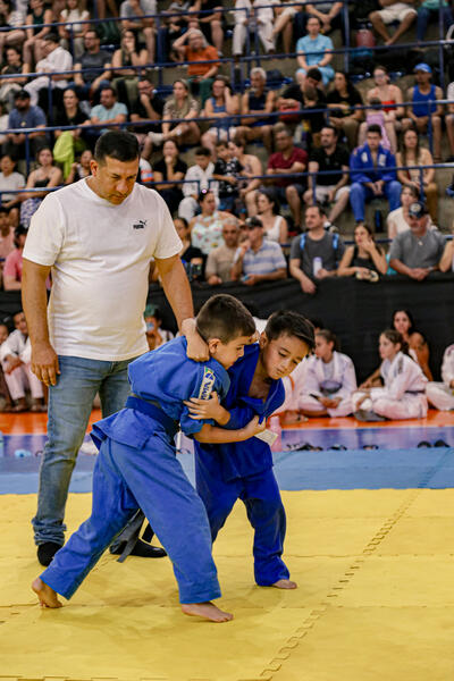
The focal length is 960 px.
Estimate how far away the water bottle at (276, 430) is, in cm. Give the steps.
Edge pixels: (273, 415), (278, 451)
Actual size ≈ 33.6 cm
Size in pixels = √((278 - 273)² + (451 - 415)²) = 36 px
Depth = focal length · actual size / size in pixels = 960 · 33.6 / 36 = 896.0 cm
